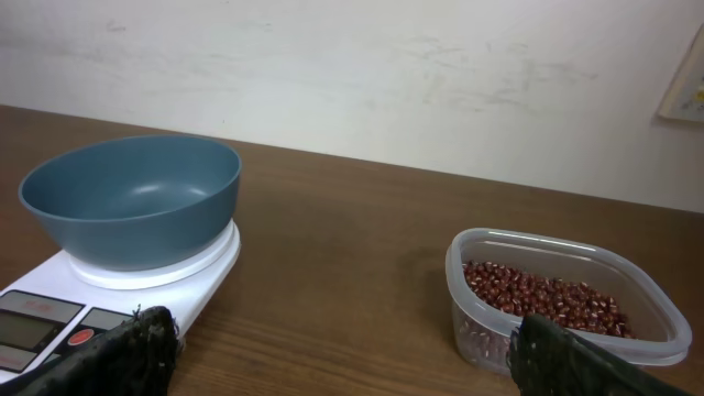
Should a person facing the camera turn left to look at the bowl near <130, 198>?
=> no
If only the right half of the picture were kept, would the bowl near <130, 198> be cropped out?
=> yes
